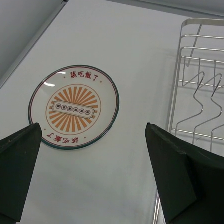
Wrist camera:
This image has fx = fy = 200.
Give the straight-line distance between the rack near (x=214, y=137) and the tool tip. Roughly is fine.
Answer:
About 309 mm.
